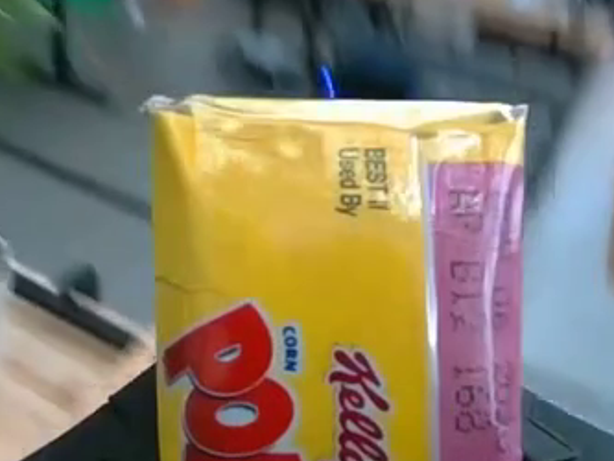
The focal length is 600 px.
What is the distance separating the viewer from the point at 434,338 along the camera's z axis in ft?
0.215

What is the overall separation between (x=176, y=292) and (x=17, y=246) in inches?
85.40

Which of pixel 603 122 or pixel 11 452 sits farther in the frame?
pixel 603 122

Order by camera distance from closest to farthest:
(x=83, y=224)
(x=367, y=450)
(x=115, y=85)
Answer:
1. (x=367, y=450)
2. (x=83, y=224)
3. (x=115, y=85)

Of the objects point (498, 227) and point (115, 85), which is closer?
point (498, 227)

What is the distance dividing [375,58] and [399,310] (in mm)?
3212

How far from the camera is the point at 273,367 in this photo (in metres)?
0.064

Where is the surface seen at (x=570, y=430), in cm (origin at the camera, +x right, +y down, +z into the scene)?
(2.9, 2.3, 7.0)

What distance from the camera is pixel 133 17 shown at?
3.785 metres

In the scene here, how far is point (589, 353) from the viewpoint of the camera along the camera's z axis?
7.230ft

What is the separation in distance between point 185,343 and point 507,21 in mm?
3680

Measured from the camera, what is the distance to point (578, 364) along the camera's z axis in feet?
6.981

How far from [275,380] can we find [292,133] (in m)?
0.027

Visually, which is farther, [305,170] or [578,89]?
[578,89]

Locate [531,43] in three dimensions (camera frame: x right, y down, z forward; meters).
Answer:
(1.225, -1.028, 3.448)

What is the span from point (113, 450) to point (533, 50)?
376.7 centimetres

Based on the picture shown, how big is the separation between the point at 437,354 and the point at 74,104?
3.274m

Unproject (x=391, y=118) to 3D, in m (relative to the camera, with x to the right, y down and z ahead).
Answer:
(0.009, -0.012, 0.069)

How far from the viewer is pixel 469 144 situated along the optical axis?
0.226ft

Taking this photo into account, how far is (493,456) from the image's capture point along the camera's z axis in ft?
0.213

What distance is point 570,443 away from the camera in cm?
6.6

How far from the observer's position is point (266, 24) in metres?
3.768

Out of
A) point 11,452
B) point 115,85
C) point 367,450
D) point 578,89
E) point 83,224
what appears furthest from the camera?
point 578,89
